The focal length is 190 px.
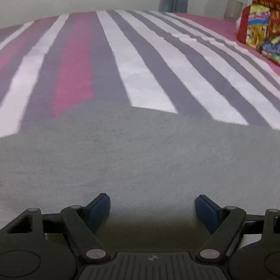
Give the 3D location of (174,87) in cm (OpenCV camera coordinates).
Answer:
(5.2, -8.0, 28.3)

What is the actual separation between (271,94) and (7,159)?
1.476ft

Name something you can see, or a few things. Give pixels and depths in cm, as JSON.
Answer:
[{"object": "sheet", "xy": [143, 63], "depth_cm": 33.8}]

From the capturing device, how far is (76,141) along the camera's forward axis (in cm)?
18.3

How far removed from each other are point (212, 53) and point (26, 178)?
47.7 cm

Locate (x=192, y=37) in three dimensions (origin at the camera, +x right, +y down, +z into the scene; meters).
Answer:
(0.160, -0.327, 0.533)

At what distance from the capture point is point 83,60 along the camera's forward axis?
335 millimetres

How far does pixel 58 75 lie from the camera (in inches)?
11.38

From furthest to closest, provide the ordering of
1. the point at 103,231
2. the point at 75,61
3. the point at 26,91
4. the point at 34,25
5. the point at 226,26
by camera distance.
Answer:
the point at 226,26 → the point at 34,25 → the point at 75,61 → the point at 26,91 → the point at 103,231

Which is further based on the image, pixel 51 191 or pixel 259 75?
pixel 259 75

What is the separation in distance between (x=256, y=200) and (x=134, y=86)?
8.54 inches

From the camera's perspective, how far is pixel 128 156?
0.18 metres

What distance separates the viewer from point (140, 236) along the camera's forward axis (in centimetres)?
12.6

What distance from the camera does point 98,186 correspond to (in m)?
0.15

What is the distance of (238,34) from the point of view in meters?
0.69

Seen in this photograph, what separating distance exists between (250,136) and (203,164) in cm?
9.3

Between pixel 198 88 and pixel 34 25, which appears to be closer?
pixel 198 88

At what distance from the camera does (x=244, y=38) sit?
2.178ft
